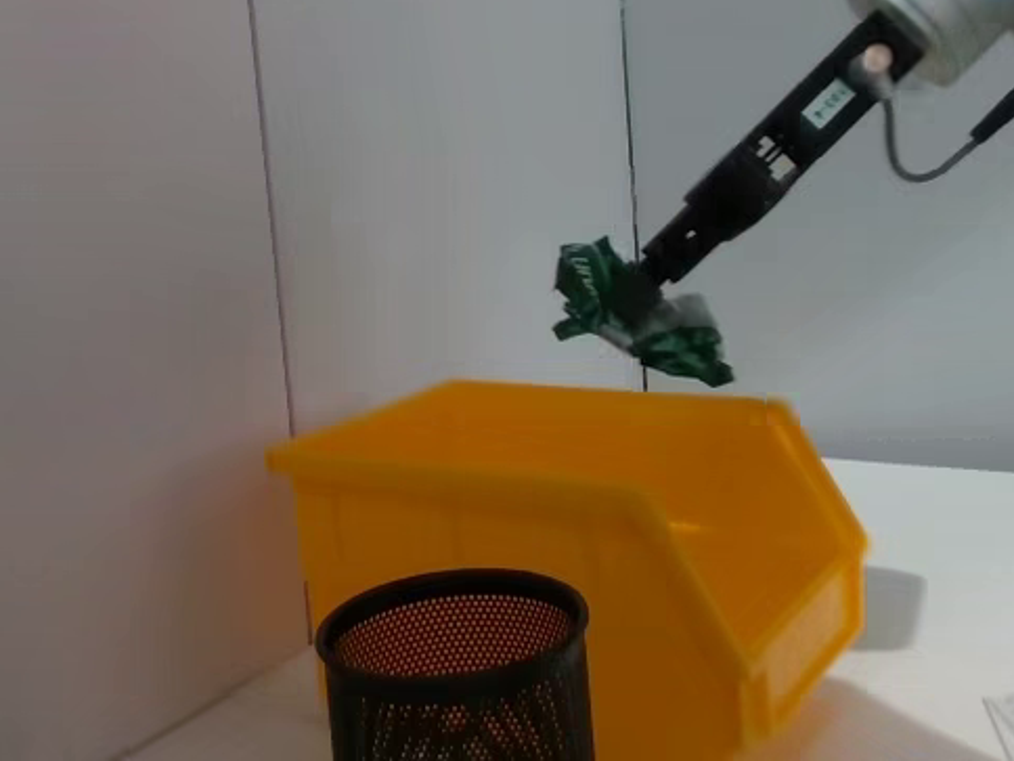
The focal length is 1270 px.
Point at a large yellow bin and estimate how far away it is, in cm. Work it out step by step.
Pixel: (702, 529)
Endpoints: (302, 557), (859, 590)
Apparent size = sqrt((859 - 302)**2 + (590 - 557)**2) = 558 px
True size ~ 23.3 cm
Depth = focal length * true size / apparent size = 1270 * 23.3 / 558 = 53.0 cm
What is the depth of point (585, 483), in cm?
46.4
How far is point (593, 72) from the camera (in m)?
0.902
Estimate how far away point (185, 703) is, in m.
0.563
